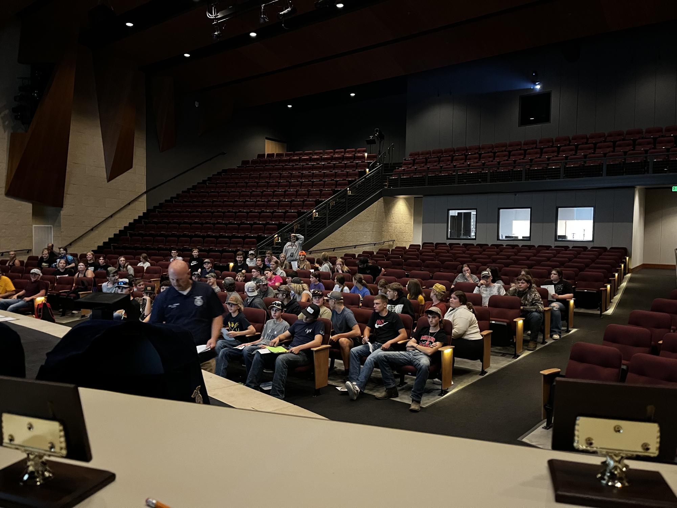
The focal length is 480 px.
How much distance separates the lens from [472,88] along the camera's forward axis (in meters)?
19.6

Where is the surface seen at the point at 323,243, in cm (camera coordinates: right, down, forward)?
(-47, -33, 1505)

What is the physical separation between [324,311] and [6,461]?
16.1 ft

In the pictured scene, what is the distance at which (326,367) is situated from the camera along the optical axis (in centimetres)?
524

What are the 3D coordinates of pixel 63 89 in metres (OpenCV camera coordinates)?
(-8.32, -4.99, 14.52)

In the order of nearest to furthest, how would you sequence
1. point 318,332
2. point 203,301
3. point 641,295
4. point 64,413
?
1. point 64,413
2. point 203,301
3. point 318,332
4. point 641,295

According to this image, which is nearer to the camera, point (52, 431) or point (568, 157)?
point (52, 431)

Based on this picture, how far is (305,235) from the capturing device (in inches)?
577

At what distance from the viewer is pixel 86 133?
16.0 m

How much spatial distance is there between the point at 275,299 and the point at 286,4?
30.9 ft

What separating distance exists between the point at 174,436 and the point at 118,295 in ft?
3.43

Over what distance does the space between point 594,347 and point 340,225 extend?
11.7 m

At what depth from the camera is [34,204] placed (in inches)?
599

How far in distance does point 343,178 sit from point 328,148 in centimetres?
687

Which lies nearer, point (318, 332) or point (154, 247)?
point (318, 332)

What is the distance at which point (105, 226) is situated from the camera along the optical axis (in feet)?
55.6

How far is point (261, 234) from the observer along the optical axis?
48.1ft

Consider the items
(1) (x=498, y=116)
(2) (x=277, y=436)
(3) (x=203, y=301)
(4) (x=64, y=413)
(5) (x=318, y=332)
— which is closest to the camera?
(4) (x=64, y=413)

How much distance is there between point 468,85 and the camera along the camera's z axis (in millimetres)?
19672

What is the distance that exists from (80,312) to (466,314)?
807cm

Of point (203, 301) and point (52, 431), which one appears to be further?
point (203, 301)

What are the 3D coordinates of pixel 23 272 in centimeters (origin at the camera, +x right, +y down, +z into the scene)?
(-726, 42, 1104)

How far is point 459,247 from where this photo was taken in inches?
576
